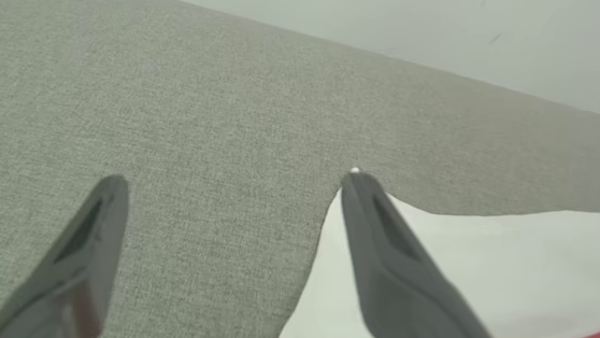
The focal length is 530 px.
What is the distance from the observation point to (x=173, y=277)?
0.203m

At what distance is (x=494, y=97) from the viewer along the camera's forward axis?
44.8 cm

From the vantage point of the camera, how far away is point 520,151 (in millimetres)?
368

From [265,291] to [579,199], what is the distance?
0.223 m

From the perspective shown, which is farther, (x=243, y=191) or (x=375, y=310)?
(x=243, y=191)

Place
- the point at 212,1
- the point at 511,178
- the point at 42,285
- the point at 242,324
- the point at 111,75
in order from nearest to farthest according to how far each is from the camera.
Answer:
the point at 42,285, the point at 242,324, the point at 111,75, the point at 511,178, the point at 212,1

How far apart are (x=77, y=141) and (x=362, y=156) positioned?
0.511 ft

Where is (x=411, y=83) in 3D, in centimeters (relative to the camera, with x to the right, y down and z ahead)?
(8.6, -6.8, 42.5)

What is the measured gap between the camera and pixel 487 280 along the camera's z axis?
223 mm

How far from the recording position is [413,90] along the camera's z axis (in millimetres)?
408

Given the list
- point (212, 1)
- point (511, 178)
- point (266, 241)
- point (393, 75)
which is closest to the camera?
point (266, 241)

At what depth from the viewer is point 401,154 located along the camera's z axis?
317 mm

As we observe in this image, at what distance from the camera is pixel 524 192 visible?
322 mm

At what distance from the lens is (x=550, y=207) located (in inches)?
12.46

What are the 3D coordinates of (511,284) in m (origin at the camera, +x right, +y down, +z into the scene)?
(0.084, 0.047, 0.220)

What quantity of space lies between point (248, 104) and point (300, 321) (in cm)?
15.7

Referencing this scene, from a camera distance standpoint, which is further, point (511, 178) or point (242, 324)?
point (511, 178)

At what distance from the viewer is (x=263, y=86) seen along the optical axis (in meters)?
0.339

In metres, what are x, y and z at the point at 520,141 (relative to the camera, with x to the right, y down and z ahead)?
(0.151, -0.019, 0.381)

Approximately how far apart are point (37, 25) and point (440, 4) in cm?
45.9

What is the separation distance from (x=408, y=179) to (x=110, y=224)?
0.227m

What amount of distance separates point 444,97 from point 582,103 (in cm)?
37.7
